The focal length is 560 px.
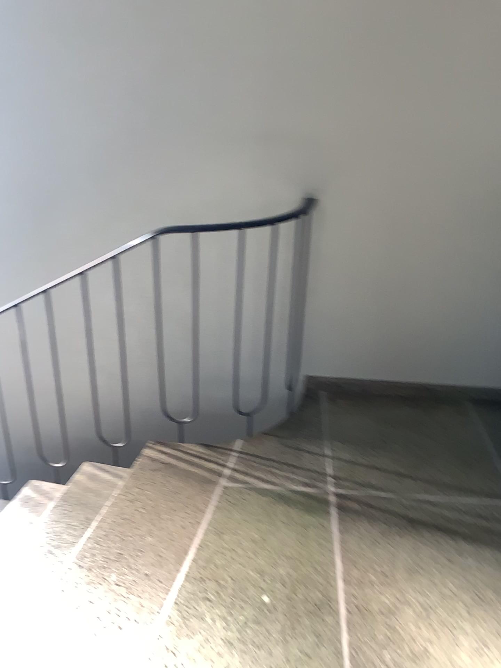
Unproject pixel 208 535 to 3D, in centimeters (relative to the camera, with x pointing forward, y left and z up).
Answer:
(186, 14, -68)

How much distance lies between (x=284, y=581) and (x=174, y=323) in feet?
4.26

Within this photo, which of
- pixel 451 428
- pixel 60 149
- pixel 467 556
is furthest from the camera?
pixel 451 428

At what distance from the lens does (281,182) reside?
7.50 ft

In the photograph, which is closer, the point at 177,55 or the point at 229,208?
the point at 177,55

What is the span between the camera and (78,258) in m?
2.51

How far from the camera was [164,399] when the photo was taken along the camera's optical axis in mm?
2793

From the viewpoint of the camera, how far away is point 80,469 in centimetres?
241

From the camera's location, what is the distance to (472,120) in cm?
212

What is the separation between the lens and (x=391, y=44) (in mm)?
2033

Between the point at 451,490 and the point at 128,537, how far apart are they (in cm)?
118

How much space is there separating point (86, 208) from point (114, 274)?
12.3 inches

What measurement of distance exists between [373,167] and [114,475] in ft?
5.43

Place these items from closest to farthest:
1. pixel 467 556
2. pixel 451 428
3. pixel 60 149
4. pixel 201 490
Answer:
pixel 467 556
pixel 201 490
pixel 60 149
pixel 451 428

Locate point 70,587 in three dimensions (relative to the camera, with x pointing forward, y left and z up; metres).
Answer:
(1.68, 0.55, -0.77)

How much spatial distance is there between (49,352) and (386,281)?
163cm

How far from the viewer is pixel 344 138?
7.18 feet

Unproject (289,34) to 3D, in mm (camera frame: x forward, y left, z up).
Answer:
(2045, -140, 1096)

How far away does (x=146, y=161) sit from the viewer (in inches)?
90.2

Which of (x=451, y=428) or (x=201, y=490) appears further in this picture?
(x=451, y=428)

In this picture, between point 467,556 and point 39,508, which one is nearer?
point 467,556

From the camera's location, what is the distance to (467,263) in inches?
93.0

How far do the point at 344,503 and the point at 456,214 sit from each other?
124 centimetres
